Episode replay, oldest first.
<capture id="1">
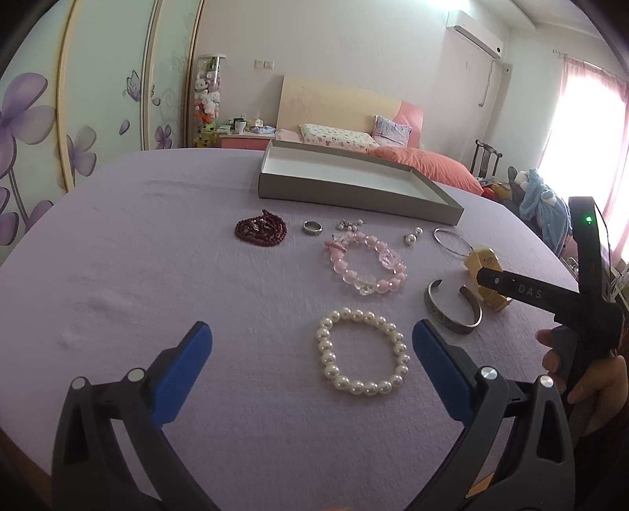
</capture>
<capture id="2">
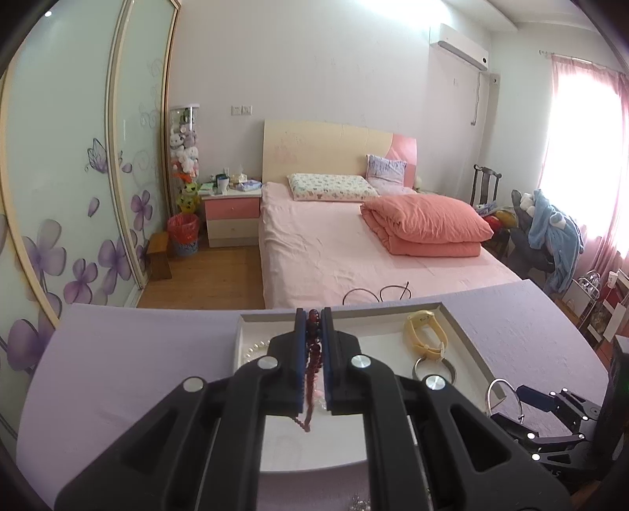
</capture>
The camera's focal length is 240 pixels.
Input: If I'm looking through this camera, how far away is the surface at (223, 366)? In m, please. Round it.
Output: 0.27
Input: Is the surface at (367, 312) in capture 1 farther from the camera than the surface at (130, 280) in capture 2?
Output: no
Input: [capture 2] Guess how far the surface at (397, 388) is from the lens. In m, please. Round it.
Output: 0.06
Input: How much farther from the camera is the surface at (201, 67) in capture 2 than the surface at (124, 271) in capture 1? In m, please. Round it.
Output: 1.21
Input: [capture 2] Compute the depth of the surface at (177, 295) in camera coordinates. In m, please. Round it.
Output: 1.36
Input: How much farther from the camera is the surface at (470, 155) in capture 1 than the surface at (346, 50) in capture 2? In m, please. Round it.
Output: 0.94
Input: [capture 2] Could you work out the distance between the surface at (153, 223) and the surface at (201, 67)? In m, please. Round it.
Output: 1.37
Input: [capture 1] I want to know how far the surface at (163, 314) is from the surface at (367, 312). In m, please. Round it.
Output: 0.15
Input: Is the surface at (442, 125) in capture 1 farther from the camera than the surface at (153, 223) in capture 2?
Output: yes
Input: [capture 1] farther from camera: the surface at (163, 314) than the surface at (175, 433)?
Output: yes
